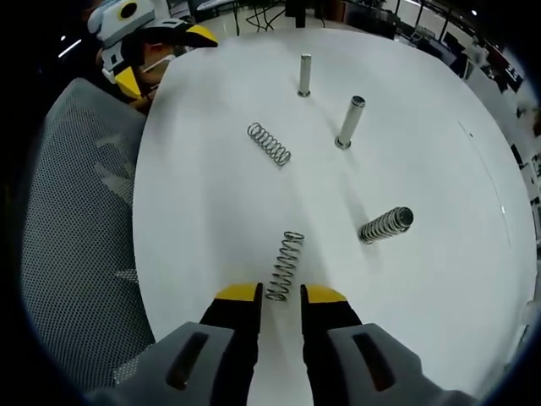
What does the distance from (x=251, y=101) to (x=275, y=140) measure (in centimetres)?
8.1

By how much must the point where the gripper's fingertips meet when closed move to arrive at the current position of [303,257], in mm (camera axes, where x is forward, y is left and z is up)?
(7, -16, 23)

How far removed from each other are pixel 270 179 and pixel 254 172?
0.056ft

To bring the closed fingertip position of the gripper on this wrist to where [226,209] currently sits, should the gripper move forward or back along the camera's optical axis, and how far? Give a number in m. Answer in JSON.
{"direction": "forward", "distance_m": 0.024}

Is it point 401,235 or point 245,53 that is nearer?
point 401,235

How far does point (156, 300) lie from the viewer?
123 millimetres

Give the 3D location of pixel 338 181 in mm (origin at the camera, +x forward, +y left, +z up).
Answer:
(152, -55, 22)

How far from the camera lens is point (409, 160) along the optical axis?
0.157 meters

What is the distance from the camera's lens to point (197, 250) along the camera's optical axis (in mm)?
138

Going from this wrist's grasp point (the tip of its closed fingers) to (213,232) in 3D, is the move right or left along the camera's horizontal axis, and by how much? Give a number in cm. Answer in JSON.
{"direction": "left", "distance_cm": 5.8}

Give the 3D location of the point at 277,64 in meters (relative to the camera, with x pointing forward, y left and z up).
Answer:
(0.229, -0.001, 0.234)

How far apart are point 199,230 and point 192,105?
0.599 feet

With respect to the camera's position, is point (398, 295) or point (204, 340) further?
point (398, 295)

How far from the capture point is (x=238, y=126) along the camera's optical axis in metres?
0.180

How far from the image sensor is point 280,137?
0.172 m

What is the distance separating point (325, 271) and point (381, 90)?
0.272 m

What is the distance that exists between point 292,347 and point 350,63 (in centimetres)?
41.1

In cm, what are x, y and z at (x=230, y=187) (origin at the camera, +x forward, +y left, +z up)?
(15.6, 4.2, 1.7)

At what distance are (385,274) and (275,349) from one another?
10.9cm

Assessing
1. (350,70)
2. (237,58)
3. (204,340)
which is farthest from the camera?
(237,58)

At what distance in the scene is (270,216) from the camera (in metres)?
0.145

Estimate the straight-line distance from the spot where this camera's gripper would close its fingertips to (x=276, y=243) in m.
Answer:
0.036

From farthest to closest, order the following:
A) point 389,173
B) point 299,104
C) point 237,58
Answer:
point 237,58 → point 299,104 → point 389,173

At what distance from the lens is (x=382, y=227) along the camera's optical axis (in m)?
0.102

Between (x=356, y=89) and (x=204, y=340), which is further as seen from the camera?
(x=356, y=89)

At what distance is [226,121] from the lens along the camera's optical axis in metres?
0.185

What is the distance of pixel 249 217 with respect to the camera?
0.145 m
